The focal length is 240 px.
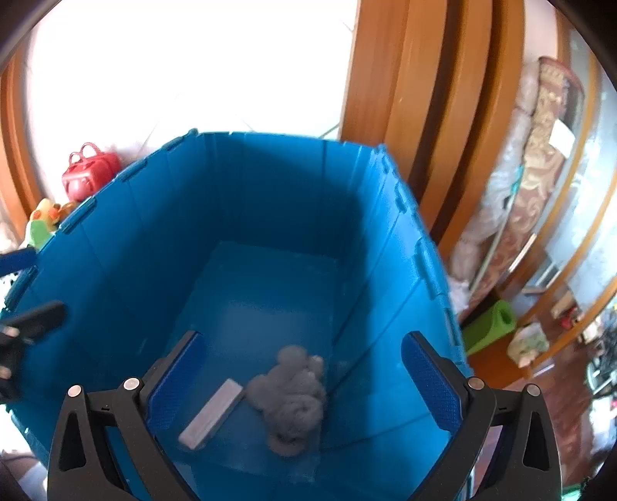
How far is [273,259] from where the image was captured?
60.4 centimetres

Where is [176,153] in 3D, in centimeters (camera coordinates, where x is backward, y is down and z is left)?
(-37.3, -21.4, 24.3)

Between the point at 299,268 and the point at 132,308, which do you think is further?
the point at 299,268

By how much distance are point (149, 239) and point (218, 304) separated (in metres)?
0.213

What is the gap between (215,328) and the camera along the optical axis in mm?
446

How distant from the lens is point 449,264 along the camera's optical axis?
81.5 cm

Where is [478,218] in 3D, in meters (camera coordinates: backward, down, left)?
(-0.652, -0.164, -0.614)

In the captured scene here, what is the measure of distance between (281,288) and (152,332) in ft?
0.981

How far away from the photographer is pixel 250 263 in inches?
22.97

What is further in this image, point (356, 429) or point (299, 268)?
point (299, 268)

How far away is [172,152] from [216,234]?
280 mm

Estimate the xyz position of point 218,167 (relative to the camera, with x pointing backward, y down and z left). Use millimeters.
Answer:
(-502, -232, 200)

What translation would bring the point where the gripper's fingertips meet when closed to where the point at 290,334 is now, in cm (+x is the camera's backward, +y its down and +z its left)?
(-33.5, 10.3, 2.5)

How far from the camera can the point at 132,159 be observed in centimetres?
64.5

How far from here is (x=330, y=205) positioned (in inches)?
21.82

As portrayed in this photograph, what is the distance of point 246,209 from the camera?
57.4 centimetres

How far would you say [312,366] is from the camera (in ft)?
1.200

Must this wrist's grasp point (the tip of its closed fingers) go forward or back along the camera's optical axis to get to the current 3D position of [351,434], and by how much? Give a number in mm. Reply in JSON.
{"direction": "forward", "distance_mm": 106}

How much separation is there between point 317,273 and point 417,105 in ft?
1.711

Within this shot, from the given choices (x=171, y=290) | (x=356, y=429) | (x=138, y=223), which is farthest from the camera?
(x=171, y=290)

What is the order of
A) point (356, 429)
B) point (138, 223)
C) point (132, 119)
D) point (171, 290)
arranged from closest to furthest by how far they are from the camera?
1. point (356, 429)
2. point (138, 223)
3. point (171, 290)
4. point (132, 119)

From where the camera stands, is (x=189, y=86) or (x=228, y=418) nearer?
(x=228, y=418)

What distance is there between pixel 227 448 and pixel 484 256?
1015mm

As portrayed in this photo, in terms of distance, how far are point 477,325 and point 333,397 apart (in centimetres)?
95.5

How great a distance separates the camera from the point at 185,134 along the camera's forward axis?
1.301 feet

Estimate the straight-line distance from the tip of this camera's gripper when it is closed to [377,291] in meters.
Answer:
0.202

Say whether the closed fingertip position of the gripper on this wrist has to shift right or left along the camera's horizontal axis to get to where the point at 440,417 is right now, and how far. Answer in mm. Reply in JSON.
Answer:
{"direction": "right", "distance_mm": 50}
